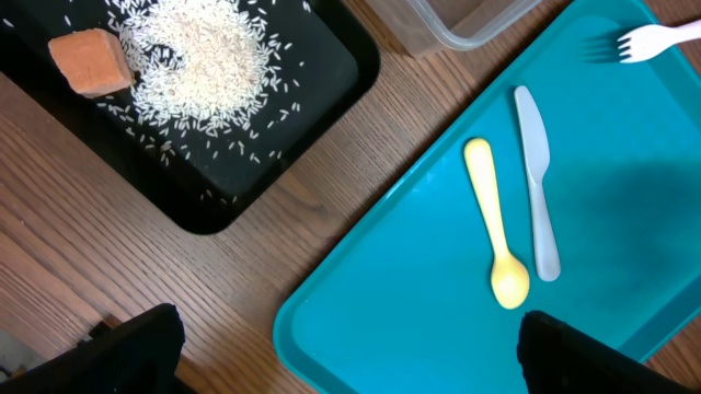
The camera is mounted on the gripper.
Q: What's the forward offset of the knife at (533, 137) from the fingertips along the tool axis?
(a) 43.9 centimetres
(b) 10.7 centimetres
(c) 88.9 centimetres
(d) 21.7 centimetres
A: d
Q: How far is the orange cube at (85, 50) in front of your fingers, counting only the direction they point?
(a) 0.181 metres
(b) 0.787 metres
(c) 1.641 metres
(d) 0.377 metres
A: a
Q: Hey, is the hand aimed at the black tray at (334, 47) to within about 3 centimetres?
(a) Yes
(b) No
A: b
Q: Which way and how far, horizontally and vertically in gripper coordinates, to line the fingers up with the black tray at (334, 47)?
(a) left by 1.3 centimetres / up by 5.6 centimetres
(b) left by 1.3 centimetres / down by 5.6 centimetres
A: a
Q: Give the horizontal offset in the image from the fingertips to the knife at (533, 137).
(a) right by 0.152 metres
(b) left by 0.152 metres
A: a
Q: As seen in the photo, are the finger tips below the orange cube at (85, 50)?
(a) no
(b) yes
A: b
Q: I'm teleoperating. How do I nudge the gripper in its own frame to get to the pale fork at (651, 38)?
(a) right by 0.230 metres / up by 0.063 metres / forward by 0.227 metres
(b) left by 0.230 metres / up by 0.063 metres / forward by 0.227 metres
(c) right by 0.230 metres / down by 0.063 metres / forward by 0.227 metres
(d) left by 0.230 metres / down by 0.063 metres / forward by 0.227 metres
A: a
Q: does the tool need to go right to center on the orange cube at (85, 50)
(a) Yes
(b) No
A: b
